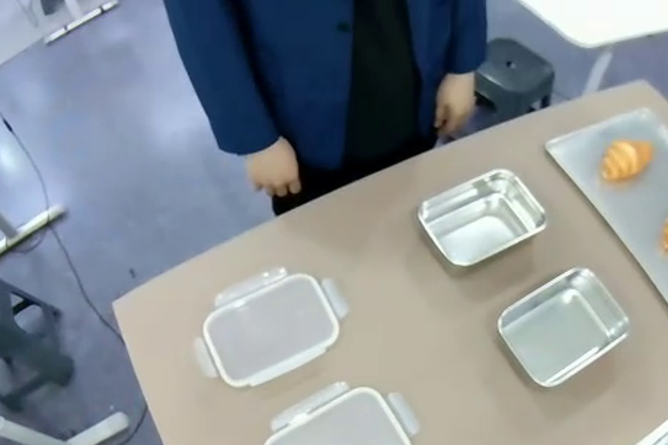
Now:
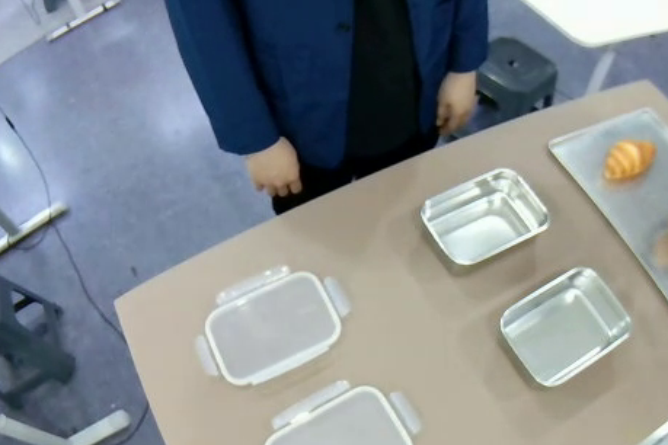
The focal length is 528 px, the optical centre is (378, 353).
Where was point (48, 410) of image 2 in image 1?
[47, 413]
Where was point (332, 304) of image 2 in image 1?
[330, 306]
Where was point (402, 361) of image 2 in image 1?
[400, 362]
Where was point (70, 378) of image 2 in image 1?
[69, 381]
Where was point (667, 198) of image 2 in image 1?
[664, 198]
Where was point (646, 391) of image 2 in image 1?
[645, 391]
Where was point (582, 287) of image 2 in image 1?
[580, 287]
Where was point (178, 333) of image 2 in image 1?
[176, 335]
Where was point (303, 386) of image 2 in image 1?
[301, 387]
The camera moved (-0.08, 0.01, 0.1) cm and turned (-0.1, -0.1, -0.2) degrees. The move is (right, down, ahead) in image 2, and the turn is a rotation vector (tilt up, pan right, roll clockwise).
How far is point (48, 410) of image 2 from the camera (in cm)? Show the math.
Match in image 1: (47, 413)
Lens distortion: too large to triangulate
Estimated depth ~ 164.4 cm
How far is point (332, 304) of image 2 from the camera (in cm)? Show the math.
Match in image 1: (330, 306)
Lens distortion: small
Corrected for the turn = (330, 306) rotated by (0.1, 0.1, 0.2) degrees = (331, 305)
Disparity in x = 331 - 332 = -1 px, too small to triangulate
Estimated depth ~ 78.0 cm
